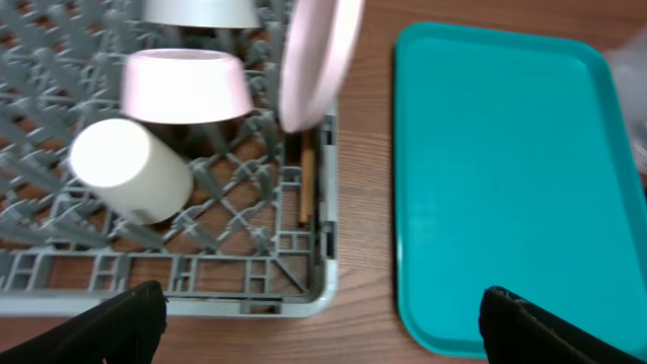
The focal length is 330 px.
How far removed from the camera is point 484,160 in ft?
1.323

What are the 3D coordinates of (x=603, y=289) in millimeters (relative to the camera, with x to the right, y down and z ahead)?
(314, 120, 364)

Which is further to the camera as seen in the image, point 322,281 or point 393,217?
point 393,217

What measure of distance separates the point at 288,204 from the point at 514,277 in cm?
26.1

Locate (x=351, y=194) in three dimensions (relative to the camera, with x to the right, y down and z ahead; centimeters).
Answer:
(3.2, 1.4, 37.6)

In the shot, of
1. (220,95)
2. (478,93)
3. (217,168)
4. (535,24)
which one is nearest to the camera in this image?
(220,95)

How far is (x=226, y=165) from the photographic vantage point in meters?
0.372

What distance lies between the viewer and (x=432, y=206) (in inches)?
14.85

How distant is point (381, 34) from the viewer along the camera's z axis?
46.0 centimetres

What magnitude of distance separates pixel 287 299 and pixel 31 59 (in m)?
0.420

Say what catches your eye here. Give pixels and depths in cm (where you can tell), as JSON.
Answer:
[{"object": "plate", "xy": [318, 60]}, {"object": "chopsticks", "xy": [306, 185], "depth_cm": 34.3}, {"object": "white cup", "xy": [125, 172], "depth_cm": 24.2}]

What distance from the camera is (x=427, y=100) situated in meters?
0.425

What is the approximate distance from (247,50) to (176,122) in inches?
7.68

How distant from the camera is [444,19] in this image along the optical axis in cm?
48.1

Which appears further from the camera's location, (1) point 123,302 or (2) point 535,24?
(2) point 535,24

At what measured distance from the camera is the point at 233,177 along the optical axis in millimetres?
342

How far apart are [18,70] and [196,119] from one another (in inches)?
11.18

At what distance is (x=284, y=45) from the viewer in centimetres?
38.4
